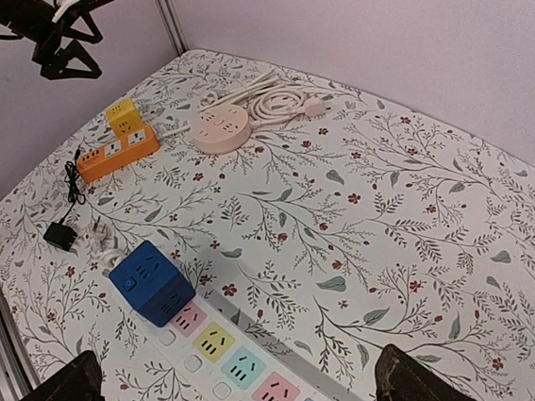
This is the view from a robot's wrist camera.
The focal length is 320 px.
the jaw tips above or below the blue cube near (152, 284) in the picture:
below
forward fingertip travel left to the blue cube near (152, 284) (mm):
176
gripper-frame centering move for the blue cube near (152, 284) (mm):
79 left, then 107 down
